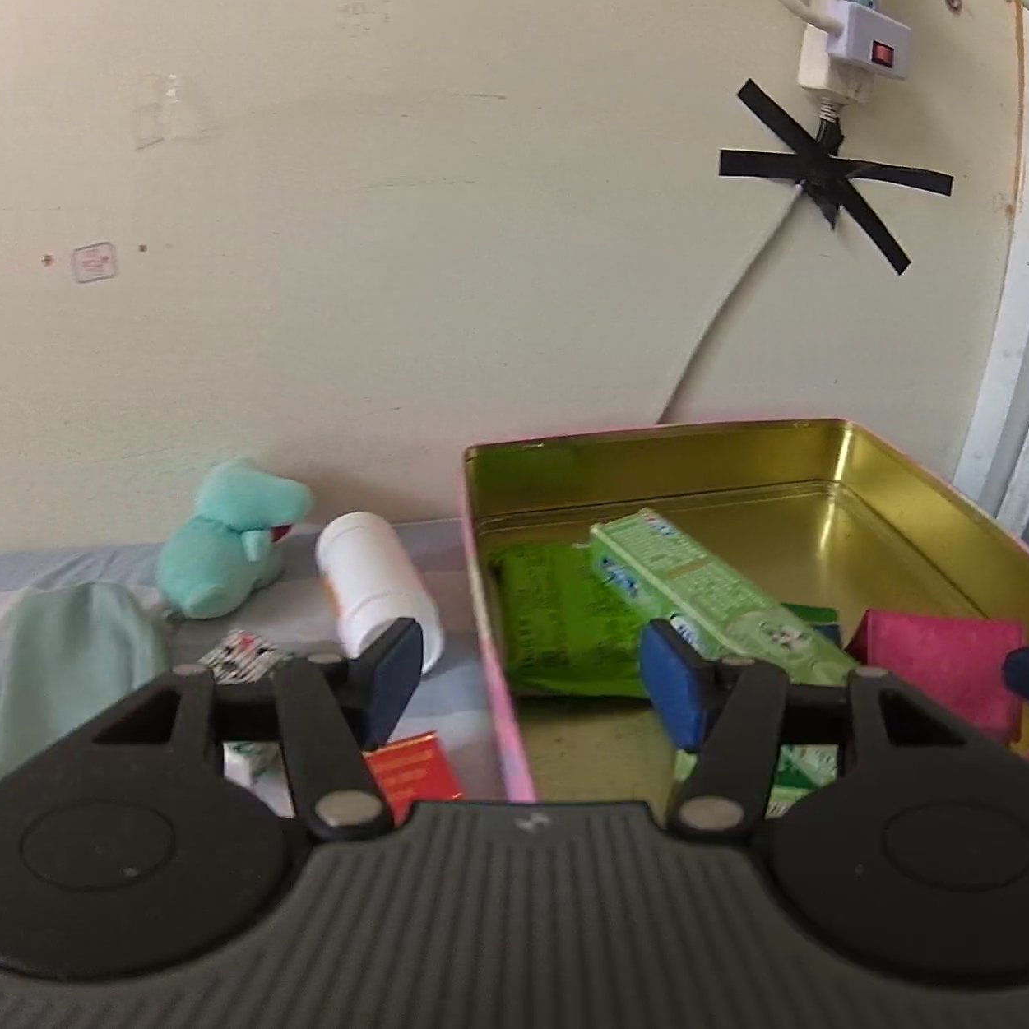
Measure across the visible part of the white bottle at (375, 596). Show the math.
Actual size ≈ 4.8 cm
Edges: (334, 609), (423, 582)
Size in the image = √((423 − 334)² + (609 − 582)²) = 93 px
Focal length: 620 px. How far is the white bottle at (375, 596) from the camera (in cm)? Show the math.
Depth = focal length × actual size ÷ size in the image = 620 × 4.8 ÷ 93 = 32.0 cm
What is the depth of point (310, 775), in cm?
6.8
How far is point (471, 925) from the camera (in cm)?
4.6
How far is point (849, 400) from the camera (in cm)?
47.3
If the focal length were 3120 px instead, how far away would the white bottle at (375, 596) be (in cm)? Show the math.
Depth = focal length × actual size ÷ size in the image = 3120 × 4.8 ÷ 93 = 161.0 cm
